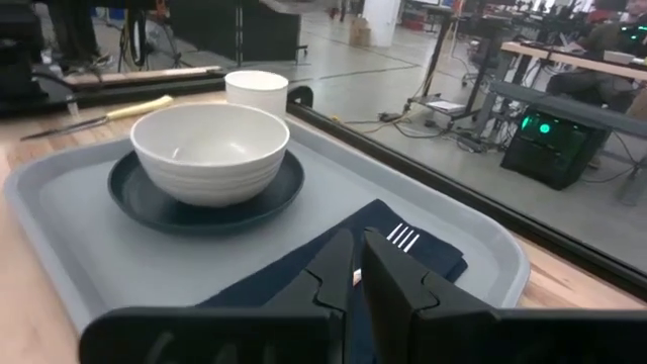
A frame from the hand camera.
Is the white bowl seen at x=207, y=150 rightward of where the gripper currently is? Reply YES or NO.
NO
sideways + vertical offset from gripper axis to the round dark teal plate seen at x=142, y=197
left 18.9 centimeters; down 6.9 centimeters
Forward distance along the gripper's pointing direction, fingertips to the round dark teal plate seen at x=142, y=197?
19.8 centimeters
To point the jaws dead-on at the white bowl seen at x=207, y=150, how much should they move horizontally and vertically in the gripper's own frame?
left 14.6 centimeters; down 4.2 centimeters
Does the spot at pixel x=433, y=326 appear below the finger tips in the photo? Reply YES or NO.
YES
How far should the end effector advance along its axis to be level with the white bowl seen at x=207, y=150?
27.3 centimeters
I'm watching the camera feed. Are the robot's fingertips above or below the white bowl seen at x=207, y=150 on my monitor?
below
